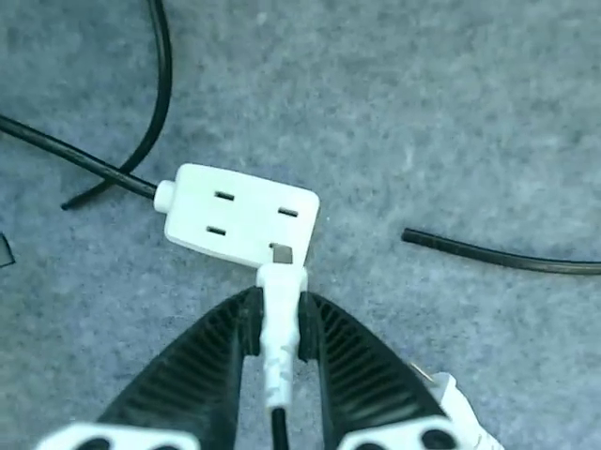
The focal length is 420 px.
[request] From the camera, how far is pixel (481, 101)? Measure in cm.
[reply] Approx. 14.2cm.
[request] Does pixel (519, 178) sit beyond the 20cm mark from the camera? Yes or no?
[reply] No.
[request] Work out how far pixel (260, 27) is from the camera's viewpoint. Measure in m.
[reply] Approx. 0.146m.
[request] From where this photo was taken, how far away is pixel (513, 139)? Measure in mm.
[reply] Approx. 143mm.
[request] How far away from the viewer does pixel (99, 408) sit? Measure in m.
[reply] Approx. 0.187m.
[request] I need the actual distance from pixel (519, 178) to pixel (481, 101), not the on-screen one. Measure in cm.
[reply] Approx. 2.9cm.
